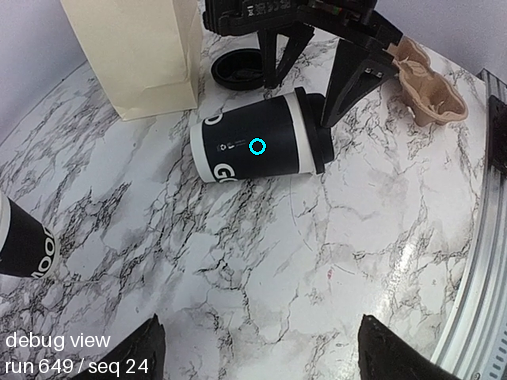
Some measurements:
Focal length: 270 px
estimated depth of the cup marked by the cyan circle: 23 cm
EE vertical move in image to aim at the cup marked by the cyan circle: Up
